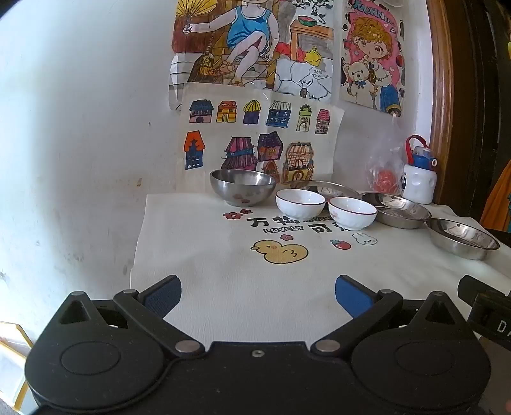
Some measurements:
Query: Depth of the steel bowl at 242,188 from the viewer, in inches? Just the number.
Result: 16.2
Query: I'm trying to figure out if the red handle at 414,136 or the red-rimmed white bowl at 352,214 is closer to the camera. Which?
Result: red-rimmed white bowl
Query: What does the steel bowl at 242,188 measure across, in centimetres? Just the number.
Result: 11.2
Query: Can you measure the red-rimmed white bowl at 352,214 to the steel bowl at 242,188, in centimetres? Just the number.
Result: 18.8
